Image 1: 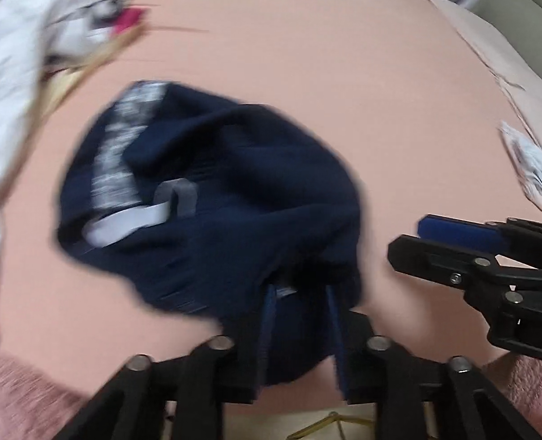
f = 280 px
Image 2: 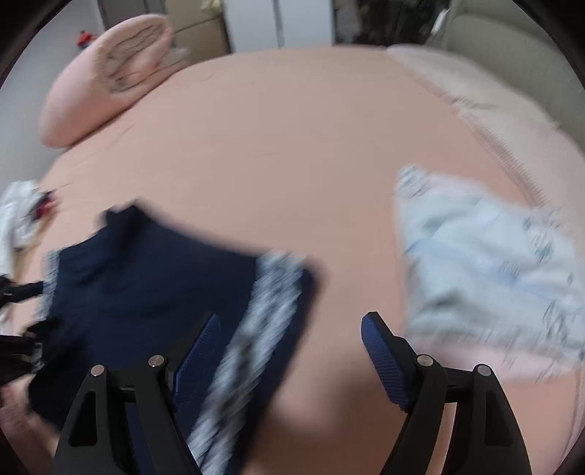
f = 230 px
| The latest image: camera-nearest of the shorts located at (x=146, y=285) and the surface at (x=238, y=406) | surface at (x=238, y=406) |
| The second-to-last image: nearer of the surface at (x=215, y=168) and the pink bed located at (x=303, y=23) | surface at (x=215, y=168) |
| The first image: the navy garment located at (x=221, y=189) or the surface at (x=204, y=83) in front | navy garment located at (x=221, y=189) |
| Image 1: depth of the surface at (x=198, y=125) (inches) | 7.5 |
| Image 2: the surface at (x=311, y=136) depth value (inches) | 11.6 |
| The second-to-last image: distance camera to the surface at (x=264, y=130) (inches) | 7.4 |
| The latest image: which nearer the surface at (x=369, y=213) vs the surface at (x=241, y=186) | surface at (x=369, y=213) |
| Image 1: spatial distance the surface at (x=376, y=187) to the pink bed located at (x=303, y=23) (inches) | 12.4 |
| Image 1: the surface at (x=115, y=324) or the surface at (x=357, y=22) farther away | surface at (x=357, y=22) |
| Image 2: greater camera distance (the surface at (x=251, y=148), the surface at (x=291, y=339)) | surface at (x=251, y=148) |
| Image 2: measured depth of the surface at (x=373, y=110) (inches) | 13.0 |
